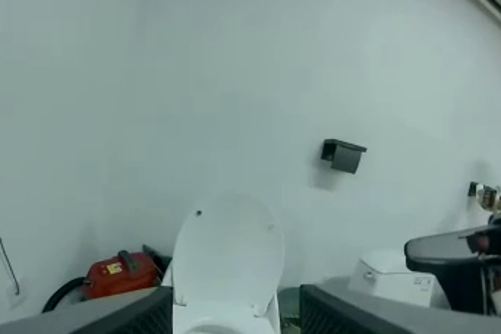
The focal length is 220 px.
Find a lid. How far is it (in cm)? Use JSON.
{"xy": [229, 245], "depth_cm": 74.2}
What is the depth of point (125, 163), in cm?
104.3
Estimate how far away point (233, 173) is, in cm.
105.6
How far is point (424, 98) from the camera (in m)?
1.008
